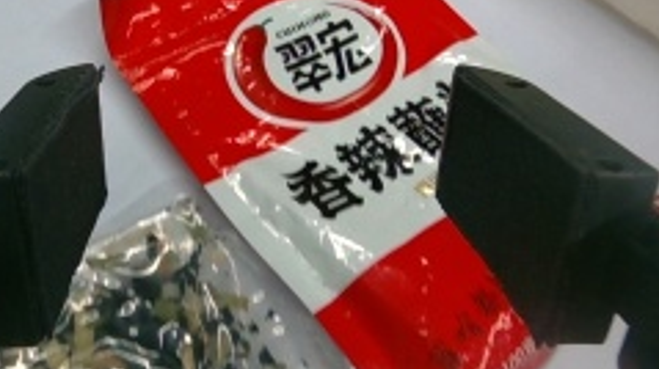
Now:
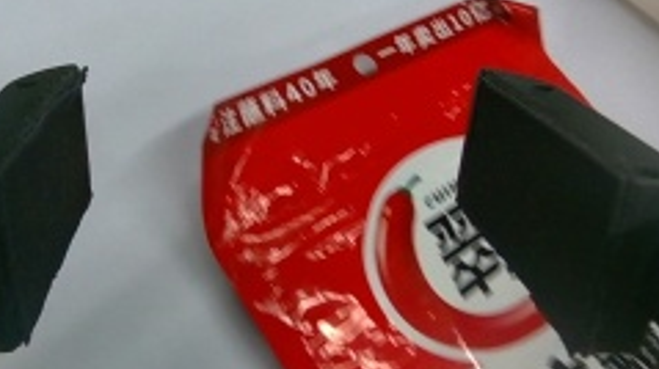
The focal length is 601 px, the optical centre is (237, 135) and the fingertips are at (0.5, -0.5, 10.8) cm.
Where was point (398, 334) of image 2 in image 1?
[247, 113]
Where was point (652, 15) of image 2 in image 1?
out of view
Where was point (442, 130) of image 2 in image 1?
out of view
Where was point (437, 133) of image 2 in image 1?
out of view
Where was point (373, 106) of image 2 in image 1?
out of view
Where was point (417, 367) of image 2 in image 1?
[259, 131]
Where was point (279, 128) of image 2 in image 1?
out of view
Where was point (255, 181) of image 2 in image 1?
[144, 19]
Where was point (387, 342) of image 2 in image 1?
[238, 117]
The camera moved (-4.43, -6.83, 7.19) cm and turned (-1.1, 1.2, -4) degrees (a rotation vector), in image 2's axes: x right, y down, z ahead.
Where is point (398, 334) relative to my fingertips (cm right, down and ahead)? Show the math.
Same point in image 1: (247, 113)
Lens distortion: small
With the camera's turn undone = (247, 113) rotated by (1.1, -1.2, 4) degrees = (236, 102)
Shift in y = 102 - 334 = -232 px
Pixels from centre = 102 - 135 = -33 px
Depth = (focal length · move down - pixels from centre · move ahead) / shift = (601 · (-6.83) - (-33) · 7.19) / (-232) = (-4104.83 - (-237.27)) / (-232) = -3867.56 / (-232) = 16.7 cm
Right of the camera = (x - centre x) · depth / focal length = (398 - 237) · 16.7 / 601 = 4.5 cm
Down from the camera = (y - centre y) · depth / focal length = (334 - 135) · 16.7 / 601 = 5.5 cm
Offset = (right, down, depth) - fingertips = (4.5, 5.5, 16.7) - (0.5, -0.5, 10.8) = (4.0, 6.0, 5.9) cm
If I closed now, would that point be between the fingertips? no
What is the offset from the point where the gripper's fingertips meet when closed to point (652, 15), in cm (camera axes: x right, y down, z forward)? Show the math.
Same point in image 1: out of view, so can't triangulate
Depth by eye ≈ 24.6 cm
Right of the camera ≈ 17.2 cm
Down from the camera ≈ -5.0 cm
Offset = (right, down, depth) - fingertips = (17.2, -5.0, 24.6) - (0.5, -0.5, 10.8) = (16.7, -4.5, 13.8) cm
If I closed now, would that point be between the fingertips? no
